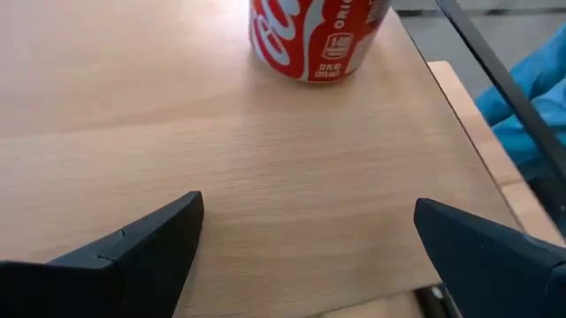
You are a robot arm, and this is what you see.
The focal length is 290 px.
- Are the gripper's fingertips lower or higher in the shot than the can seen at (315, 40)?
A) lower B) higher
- A
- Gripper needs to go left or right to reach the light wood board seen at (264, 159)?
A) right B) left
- B
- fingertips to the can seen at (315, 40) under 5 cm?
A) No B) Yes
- A
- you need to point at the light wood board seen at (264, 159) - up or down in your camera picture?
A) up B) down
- A
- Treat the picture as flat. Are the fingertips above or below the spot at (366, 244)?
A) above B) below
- A
